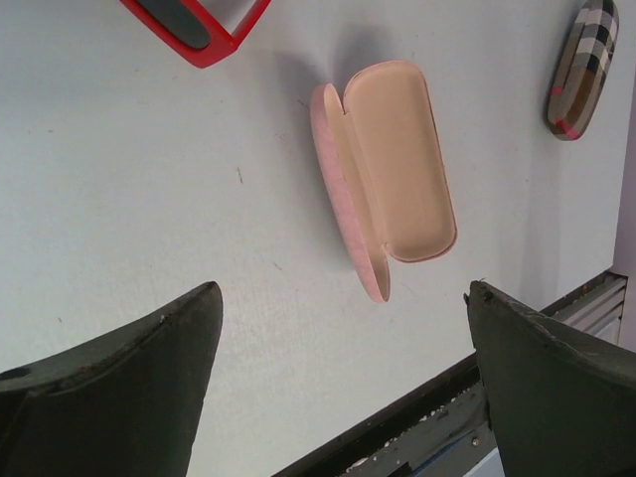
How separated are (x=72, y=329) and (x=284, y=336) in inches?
5.41

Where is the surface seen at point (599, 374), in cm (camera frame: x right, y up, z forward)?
(4.8, -2.3, 6.8)

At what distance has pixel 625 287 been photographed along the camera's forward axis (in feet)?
2.34

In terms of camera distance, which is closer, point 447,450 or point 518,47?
point 518,47

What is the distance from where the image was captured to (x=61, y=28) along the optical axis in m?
0.21

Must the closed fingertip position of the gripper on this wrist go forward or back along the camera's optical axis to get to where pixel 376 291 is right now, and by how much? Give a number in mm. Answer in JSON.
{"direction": "forward", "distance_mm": 150}

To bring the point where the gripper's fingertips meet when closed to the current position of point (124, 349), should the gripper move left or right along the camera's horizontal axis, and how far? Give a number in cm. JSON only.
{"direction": "left", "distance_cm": 4.9}

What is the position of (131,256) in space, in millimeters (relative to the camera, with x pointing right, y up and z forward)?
(-105, -10, 250)

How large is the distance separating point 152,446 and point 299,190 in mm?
223

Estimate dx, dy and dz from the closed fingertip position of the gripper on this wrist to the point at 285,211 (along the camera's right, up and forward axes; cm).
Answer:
(-3.1, 3.7, 15.2)

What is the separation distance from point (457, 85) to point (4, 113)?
331 mm

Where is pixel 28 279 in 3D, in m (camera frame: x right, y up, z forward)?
(-0.145, -0.021, 0.224)

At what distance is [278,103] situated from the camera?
28.3cm

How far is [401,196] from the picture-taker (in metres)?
0.34

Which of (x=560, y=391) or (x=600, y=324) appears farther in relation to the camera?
(x=600, y=324)

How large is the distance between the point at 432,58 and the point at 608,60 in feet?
0.83

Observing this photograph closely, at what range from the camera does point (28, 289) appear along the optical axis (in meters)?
0.23

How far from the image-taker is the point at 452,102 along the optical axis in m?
0.38

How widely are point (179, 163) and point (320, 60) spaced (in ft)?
0.40

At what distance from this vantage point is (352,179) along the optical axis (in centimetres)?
32.1

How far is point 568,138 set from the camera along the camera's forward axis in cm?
45.7

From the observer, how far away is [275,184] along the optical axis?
0.29 m

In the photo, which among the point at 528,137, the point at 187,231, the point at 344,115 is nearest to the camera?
the point at 187,231

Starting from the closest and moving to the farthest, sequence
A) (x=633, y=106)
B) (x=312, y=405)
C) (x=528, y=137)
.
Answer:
(x=312, y=405)
(x=528, y=137)
(x=633, y=106)

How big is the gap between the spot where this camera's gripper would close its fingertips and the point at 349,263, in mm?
196

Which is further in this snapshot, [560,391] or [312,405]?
[312,405]

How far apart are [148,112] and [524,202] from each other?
1.342 feet
